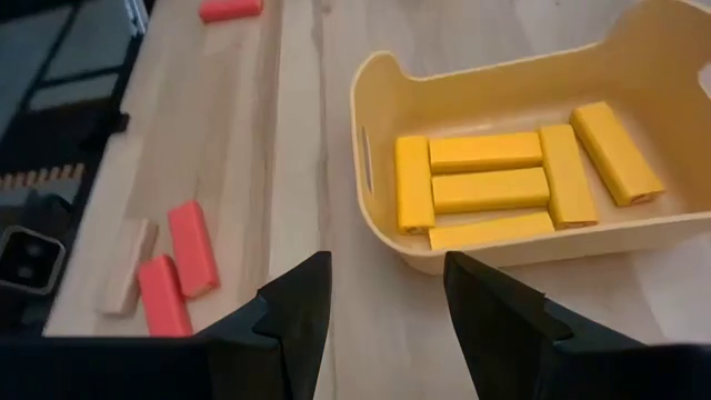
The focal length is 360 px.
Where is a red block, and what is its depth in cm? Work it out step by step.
Pixel: (163, 303)
Opposite edges: (143, 305), (179, 294)
Apparent size = √((179 − 143)² + (305 − 294)²) = 38 px
Actual size ≈ 2.8 cm
Depth = focal length × actual size / apparent size = 360 × 2.8 / 38 = 26.5 cm
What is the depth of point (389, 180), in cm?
26.1
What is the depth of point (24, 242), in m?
0.273
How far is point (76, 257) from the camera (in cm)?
30.2
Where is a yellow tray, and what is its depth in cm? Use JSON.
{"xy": [633, 71], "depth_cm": 23.3}
